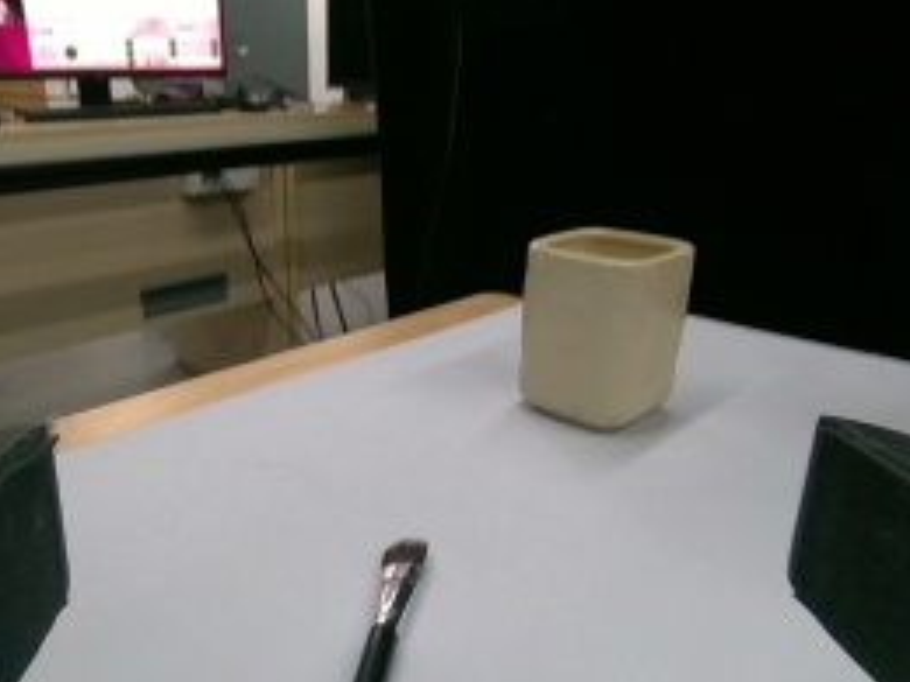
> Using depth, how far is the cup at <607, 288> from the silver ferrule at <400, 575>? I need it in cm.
21.4 centimetres
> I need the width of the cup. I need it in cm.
9.5 centimetres or so.
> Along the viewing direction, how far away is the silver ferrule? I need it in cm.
Roughly 32.8 centimetres.
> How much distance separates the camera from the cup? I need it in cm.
The camera is 43.2 centimetres from the cup.
